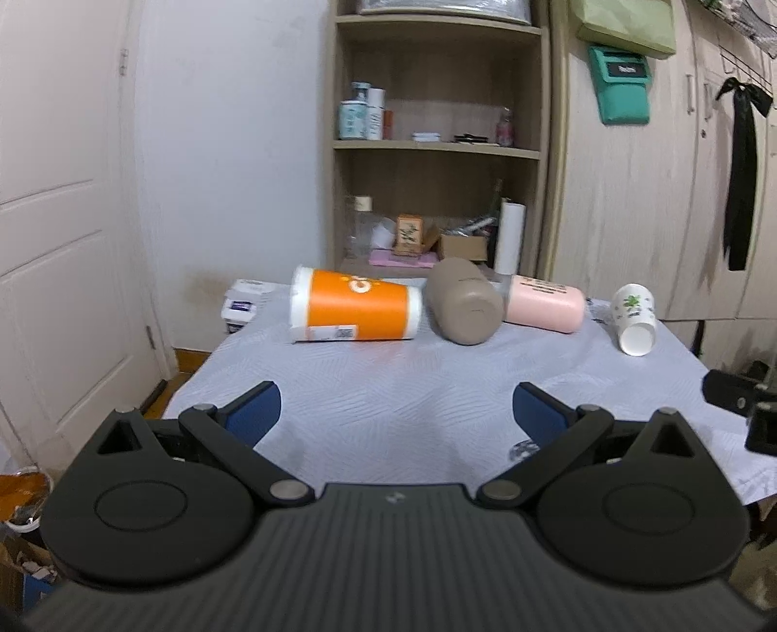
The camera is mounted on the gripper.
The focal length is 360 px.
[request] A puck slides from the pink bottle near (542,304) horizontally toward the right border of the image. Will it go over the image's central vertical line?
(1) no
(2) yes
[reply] 1
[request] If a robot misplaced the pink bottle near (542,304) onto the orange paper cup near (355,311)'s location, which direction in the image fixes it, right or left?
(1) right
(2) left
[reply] 1
